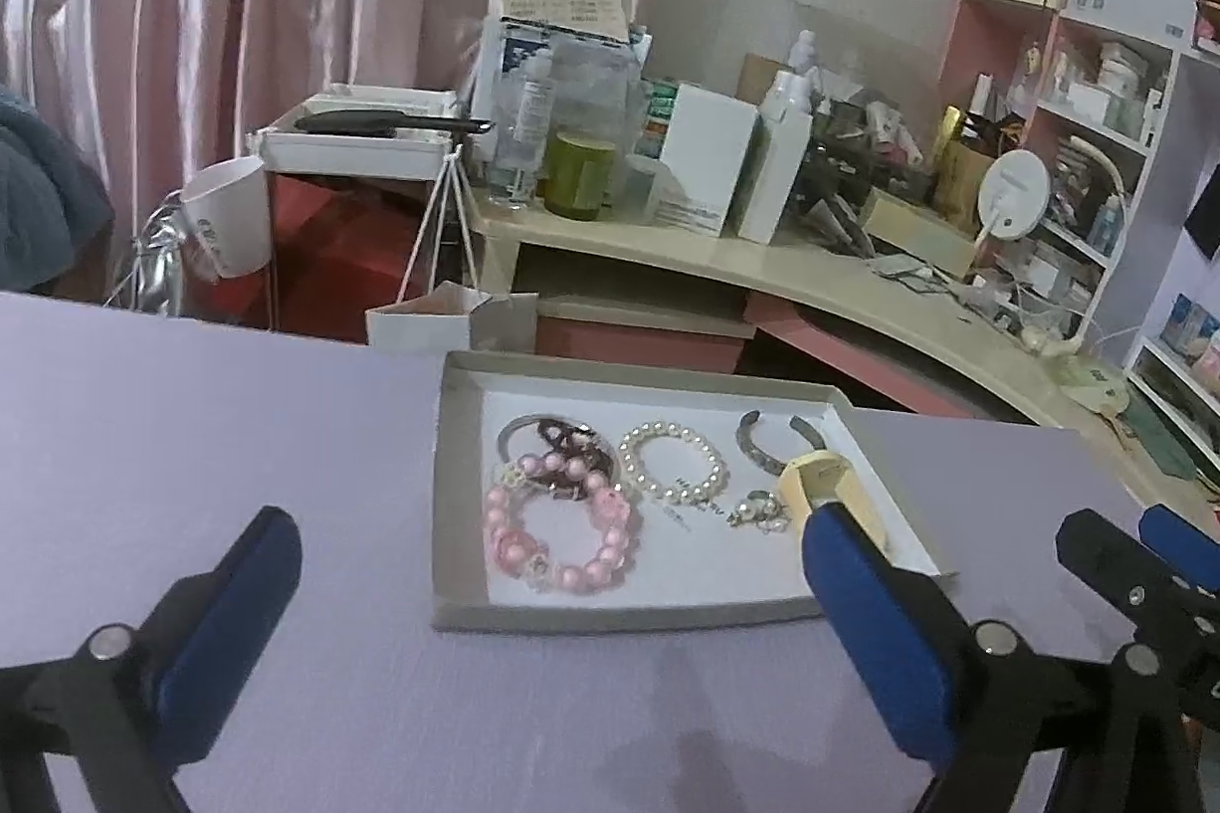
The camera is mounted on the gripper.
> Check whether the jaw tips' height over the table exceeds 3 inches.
yes
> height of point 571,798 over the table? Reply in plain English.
Its height is 0.0 inches.
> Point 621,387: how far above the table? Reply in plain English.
It's 0.6 inches up.
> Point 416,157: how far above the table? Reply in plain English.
Its height is 2.9 inches.
